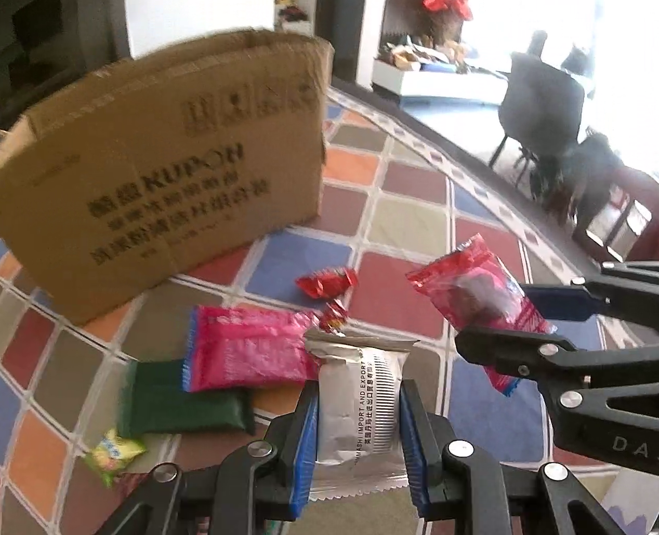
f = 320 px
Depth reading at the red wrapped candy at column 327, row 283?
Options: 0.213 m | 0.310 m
0.213 m
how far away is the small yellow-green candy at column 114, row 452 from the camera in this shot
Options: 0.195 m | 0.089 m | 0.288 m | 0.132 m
0.132 m
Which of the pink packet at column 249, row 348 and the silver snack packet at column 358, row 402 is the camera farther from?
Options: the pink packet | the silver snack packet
the pink packet
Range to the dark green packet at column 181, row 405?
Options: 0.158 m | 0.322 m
0.158 m
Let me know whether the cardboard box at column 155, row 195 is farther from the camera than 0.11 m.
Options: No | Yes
Yes
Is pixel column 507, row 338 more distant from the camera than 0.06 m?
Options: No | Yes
Yes
